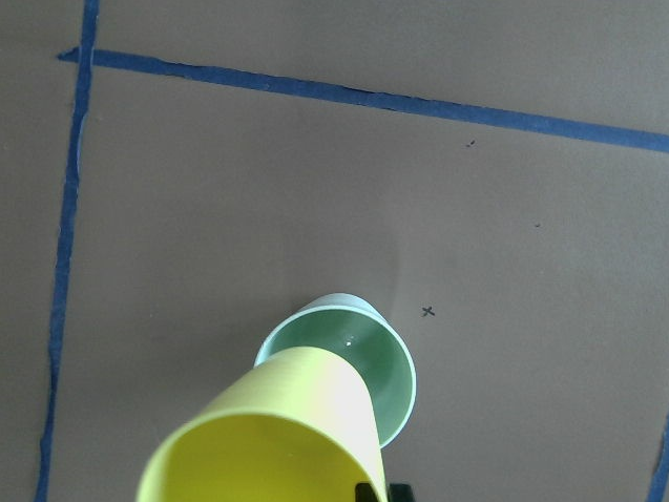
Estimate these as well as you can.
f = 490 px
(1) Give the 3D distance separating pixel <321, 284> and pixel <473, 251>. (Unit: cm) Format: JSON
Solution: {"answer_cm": 10}
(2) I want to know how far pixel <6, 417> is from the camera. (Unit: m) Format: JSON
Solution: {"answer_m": 0.33}
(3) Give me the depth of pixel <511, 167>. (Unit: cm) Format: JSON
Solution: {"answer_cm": 29}
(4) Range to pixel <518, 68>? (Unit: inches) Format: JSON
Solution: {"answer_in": 11}
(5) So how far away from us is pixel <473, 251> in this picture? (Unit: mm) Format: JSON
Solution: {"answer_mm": 299}
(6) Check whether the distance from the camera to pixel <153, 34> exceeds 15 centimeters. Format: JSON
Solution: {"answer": true}
